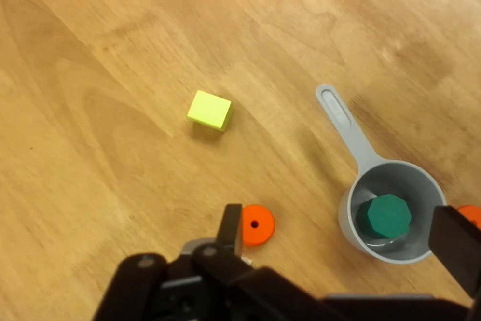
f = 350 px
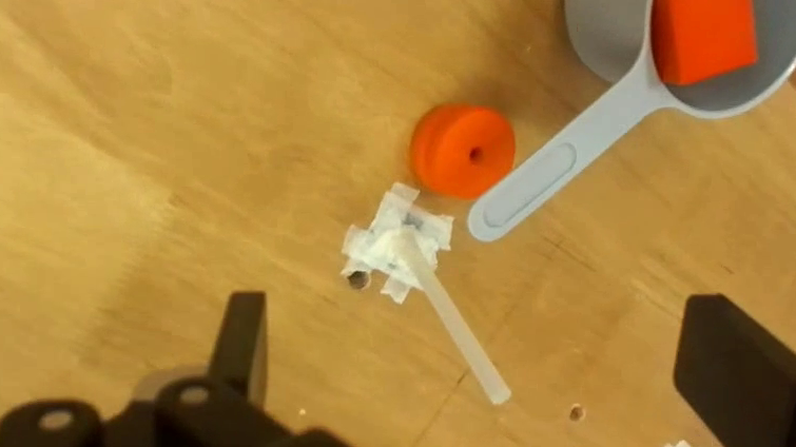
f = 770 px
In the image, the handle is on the right.
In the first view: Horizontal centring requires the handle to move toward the left.
